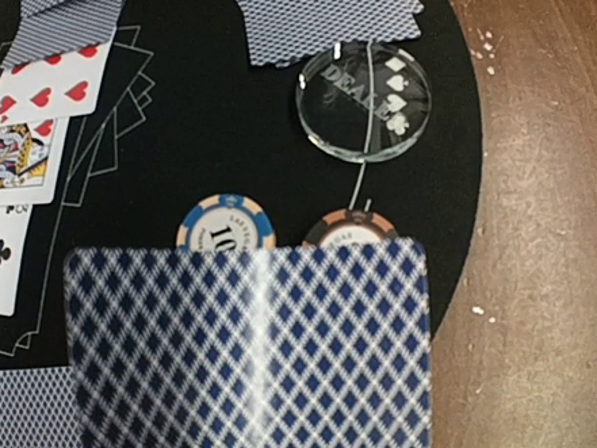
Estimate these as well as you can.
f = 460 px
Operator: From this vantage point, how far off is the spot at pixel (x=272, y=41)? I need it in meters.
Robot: 0.216 meters
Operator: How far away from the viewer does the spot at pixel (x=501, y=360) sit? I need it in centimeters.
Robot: 16.4 centimeters
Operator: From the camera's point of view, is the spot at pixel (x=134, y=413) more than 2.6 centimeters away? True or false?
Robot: true
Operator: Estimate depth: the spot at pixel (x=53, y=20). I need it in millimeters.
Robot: 248 millimeters
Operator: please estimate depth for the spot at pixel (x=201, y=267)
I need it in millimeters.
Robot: 64 millimeters
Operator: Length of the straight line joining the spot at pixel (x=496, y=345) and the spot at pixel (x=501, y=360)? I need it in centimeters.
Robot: 0.6 centimeters
